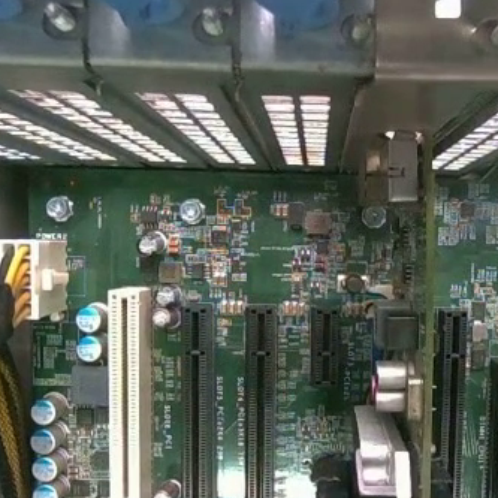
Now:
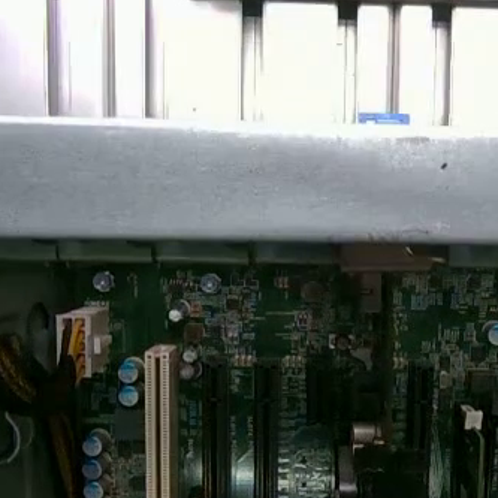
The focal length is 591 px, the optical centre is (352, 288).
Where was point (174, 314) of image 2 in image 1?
[146, 247]
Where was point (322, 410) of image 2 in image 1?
[329, 368]
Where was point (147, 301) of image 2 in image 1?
[113, 232]
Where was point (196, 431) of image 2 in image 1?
[174, 395]
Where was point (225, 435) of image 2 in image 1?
[209, 400]
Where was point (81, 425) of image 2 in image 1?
[30, 386]
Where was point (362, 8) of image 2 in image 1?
out of view
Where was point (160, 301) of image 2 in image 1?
[130, 232]
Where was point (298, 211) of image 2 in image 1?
moved
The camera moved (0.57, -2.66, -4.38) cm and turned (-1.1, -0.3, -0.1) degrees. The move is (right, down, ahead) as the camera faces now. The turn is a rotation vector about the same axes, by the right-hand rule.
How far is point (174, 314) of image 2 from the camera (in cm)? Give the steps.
In image 1: (146, 247)
Lens distortion: small
Without the rotation = (146, 247) rotated by (1.1, 0.3, 0.1) degrees = (149, 235)
Shift in y = 235 - 314 = -79 px
Pixels from centre = 235 - 288 = -53 px
Depth = (focal length × move down - pixels from centre × move ahead) / shift = (591 × (-2.66) - (-53) × (-4.38)) / (-79) = (-1572.06 - 232.14) / (-79) = -1804.2 / (-79) = 22.8 cm
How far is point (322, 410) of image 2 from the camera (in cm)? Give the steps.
In image 1: (329, 368)
Lens distortion: small
Without the rotation = (329, 368) rotated by (1.1, 0.3, 0.1) degrees = (332, 356)
Shift in y = 356 - 410 = -54 px
Pixels from centre = 356 - 288 = 68 px
Depth = (focal length × move down - pixels from centre × move ahead) / shift = (591 × (-2.66) - 68 × (-4.38)) / (-54) = (-1572.06 - (-297.84)) / (-54) = -1274.22 / (-54) = 23.6 cm
